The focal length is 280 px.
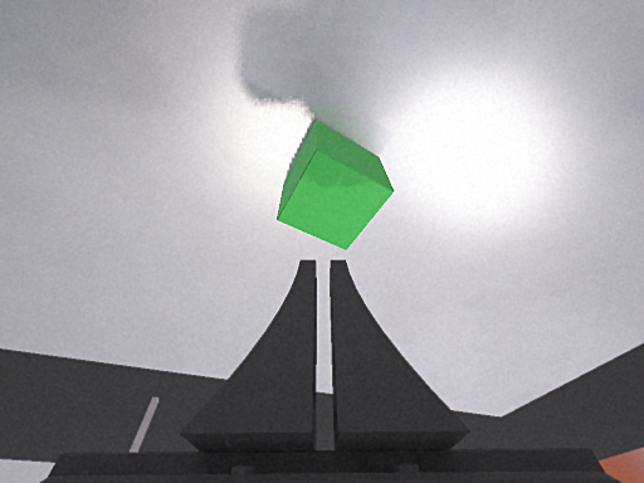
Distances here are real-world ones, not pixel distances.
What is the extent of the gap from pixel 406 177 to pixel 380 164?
3.3 centimetres

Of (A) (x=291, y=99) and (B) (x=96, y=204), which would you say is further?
(B) (x=96, y=204)

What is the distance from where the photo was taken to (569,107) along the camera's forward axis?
176 millimetres

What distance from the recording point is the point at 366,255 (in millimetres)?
253

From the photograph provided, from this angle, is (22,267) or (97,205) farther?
(22,267)

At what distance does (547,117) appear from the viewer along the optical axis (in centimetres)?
18.0

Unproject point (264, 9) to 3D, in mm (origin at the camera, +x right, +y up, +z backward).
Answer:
(-30, 120, -144)

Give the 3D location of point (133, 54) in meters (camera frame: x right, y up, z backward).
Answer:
(-0.105, 0.104, -0.156)

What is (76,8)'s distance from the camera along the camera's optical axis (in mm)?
143

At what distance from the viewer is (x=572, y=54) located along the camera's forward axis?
0.521ft

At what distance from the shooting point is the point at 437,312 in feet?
1.01

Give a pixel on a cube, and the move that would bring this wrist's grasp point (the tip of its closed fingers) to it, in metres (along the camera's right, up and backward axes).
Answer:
(333, 188), offset (0.006, 0.043, -0.039)

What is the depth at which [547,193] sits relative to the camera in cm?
21.5

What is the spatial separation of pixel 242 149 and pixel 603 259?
335 mm

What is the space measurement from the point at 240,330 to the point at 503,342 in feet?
1.06

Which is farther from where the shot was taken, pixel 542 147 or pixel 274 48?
pixel 542 147

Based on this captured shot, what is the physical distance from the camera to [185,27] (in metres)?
0.15

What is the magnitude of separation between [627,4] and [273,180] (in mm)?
218
